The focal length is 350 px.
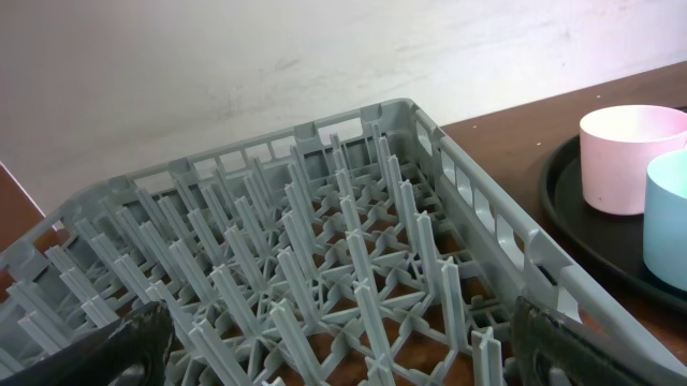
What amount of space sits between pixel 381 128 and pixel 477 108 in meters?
0.223

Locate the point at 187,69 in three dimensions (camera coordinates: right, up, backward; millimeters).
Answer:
(-246, 196, -543)

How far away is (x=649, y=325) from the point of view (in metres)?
0.238

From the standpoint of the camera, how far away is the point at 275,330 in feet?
0.979

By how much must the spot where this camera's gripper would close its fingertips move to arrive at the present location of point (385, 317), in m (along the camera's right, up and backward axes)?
(0.036, -0.070, -0.196)

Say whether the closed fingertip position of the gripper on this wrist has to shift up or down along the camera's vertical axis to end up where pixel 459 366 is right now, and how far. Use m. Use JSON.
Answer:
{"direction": "down", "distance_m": 0.085}

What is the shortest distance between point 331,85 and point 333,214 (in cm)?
24.0

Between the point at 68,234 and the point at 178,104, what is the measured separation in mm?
248

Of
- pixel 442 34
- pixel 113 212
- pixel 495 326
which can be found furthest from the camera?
pixel 442 34

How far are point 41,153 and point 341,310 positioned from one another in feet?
2.001

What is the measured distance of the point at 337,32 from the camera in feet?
1.754

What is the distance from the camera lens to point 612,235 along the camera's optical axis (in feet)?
1.011

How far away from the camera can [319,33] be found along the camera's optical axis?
0.533 meters

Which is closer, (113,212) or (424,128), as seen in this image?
(424,128)

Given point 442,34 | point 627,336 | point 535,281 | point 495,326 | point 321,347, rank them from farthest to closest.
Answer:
point 442,34 → point 321,347 → point 495,326 → point 535,281 → point 627,336

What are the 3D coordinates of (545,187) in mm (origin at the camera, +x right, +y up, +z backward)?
(215, 8, -369)

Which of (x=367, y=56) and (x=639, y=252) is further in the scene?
(x=367, y=56)

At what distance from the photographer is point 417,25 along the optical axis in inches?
21.17

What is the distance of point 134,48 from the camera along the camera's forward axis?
0.523 metres

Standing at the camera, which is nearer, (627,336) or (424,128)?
(627,336)

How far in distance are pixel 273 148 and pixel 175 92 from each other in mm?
205

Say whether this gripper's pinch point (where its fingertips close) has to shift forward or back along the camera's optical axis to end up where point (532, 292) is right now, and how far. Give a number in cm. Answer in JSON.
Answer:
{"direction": "forward", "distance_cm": 12.2}

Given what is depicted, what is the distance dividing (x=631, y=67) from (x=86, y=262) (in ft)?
2.907

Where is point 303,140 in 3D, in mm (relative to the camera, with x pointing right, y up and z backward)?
(-58, 75, -495)

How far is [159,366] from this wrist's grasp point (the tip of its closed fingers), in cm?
4.8

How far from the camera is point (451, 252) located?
0.323 metres

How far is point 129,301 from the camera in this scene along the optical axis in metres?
0.398
